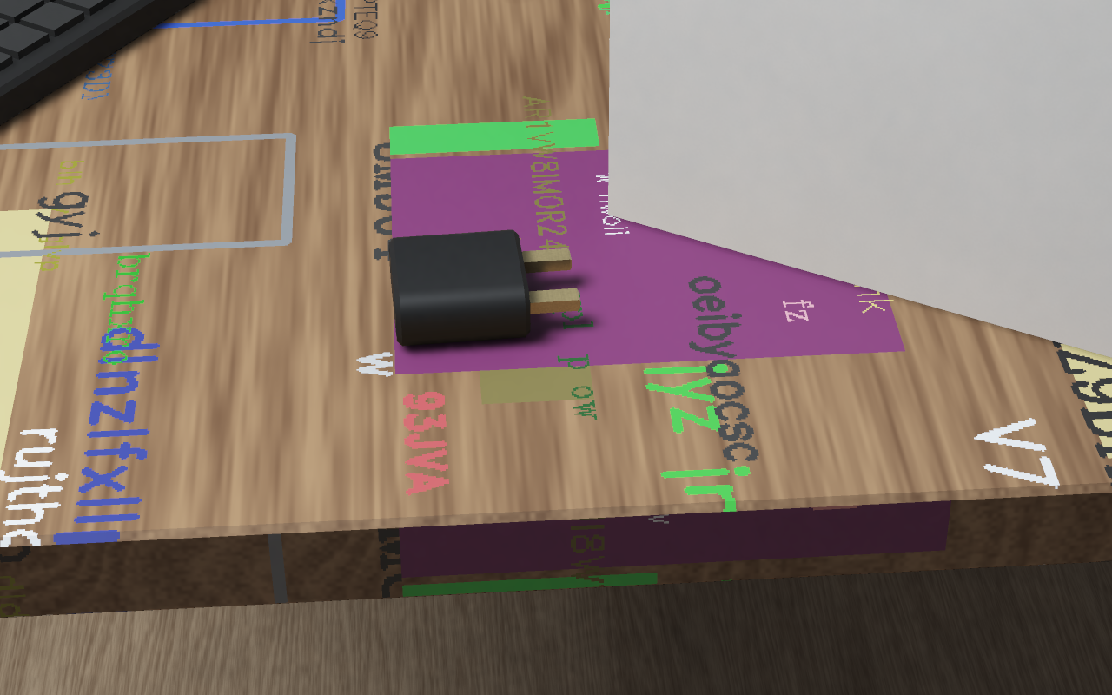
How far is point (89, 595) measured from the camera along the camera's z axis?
643 mm

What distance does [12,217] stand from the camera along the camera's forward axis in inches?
29.95

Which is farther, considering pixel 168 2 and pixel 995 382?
pixel 168 2

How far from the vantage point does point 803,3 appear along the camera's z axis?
2.231 ft

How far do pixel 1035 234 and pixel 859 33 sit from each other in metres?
0.079

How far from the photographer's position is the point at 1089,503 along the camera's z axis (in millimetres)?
649

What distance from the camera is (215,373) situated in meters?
0.691

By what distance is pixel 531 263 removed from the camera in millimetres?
718

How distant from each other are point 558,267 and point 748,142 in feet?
0.229

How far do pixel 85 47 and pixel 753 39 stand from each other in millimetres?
266

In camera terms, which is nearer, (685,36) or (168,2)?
(685,36)

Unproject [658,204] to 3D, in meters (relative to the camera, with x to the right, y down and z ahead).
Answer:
(0.033, -0.046, 0.746)

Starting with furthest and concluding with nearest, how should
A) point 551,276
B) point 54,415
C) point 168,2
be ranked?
point 168,2
point 551,276
point 54,415

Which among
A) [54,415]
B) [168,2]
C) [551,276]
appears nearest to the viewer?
[54,415]

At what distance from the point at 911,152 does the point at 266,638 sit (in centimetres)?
105.5

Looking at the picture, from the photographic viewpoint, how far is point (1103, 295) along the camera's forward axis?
26.90 inches

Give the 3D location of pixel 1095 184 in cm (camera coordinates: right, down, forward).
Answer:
(15.4, -4.7, 66.5)

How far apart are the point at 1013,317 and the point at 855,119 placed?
0.077 meters

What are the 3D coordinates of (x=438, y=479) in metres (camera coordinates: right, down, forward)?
(-0.033, 0.037, 0.650)

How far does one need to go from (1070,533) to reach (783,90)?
15.7cm

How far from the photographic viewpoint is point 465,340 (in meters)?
0.698

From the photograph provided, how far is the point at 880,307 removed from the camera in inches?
28.21
